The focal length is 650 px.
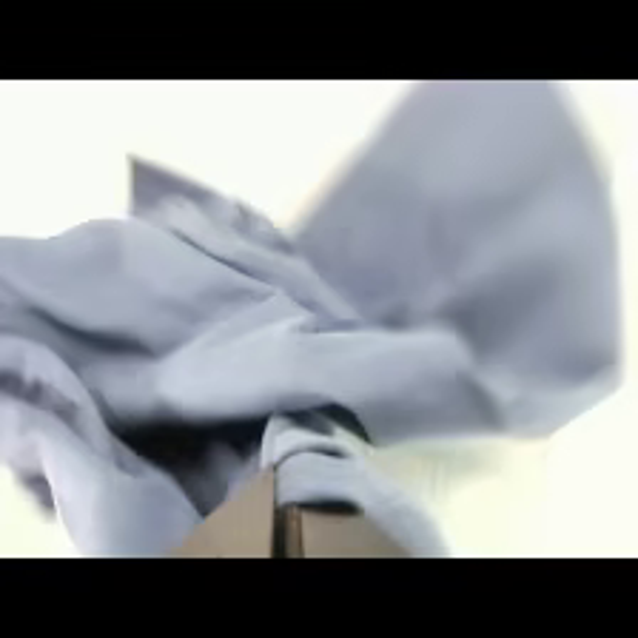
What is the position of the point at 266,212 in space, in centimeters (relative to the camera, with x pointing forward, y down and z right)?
(33.8, -7.4, -0.6)

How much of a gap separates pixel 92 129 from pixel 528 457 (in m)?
0.32

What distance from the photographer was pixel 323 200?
1.045 ft

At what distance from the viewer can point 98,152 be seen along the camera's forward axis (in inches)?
15.90

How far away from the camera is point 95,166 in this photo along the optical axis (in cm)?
40.6

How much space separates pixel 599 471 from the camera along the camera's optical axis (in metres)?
0.26

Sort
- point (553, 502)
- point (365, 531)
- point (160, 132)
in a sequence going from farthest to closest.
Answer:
1. point (160, 132)
2. point (553, 502)
3. point (365, 531)

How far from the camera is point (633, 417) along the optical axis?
0.25 m

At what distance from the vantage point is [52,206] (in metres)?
0.43

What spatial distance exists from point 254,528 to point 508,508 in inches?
6.89

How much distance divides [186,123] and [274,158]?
6.5cm

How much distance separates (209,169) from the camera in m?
0.36

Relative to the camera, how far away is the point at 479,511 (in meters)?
0.29

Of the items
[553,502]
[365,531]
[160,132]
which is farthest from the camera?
[160,132]

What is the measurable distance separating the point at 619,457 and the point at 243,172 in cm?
22.2

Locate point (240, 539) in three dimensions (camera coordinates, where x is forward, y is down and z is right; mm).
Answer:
(138, 39, -8)

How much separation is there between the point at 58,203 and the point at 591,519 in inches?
13.89

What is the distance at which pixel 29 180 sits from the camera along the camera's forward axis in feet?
1.44

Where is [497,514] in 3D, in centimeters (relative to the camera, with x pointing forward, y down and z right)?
(28.4, 7.0, 9.6)

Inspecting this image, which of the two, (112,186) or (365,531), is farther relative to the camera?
(112,186)

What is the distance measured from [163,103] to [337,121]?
11.5 centimetres

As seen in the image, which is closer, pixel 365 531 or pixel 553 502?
pixel 365 531
